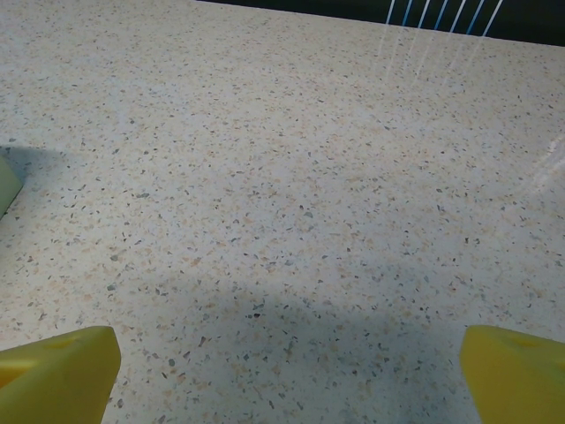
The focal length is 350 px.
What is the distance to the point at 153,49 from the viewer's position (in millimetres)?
317

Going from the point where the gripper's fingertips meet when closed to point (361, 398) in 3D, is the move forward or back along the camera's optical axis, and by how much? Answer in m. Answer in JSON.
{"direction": "forward", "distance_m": 0.056}

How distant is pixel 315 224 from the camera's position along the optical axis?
0.20 m

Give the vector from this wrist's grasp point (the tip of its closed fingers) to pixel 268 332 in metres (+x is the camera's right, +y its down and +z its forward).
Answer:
(-0.009, 0.021, 0.072)

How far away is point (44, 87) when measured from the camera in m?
0.27

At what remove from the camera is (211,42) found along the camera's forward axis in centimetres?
32.9

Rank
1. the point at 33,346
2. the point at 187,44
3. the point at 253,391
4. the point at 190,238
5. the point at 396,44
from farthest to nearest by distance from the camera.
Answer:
the point at 396,44 > the point at 187,44 > the point at 190,238 > the point at 253,391 > the point at 33,346

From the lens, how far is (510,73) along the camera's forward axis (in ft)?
1.08

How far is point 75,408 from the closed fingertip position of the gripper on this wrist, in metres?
0.05

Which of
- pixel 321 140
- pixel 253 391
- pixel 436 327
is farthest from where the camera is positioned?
pixel 321 140

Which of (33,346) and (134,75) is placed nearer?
(33,346)

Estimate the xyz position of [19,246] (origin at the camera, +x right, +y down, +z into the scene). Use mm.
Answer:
(-143, 17, 185)

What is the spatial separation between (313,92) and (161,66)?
13.4 centimetres

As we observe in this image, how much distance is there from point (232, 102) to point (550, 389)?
258 millimetres

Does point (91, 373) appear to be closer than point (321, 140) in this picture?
Yes

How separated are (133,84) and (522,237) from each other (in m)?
0.30

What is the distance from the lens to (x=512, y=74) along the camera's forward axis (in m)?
0.33

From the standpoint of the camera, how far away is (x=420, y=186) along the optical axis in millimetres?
230

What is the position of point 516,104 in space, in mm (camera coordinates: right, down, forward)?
(201, -96, 296)

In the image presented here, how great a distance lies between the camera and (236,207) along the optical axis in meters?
0.21

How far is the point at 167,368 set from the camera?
0.15 metres

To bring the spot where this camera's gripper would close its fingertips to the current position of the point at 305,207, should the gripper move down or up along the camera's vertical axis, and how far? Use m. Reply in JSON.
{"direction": "up", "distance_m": 0.040}

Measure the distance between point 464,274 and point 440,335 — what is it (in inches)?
1.62

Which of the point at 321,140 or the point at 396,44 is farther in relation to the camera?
the point at 396,44

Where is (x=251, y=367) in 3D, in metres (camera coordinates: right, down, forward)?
(-0.015, 0.068, 0.155)

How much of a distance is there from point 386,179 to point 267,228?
8.9cm

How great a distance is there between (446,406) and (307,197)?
130 millimetres
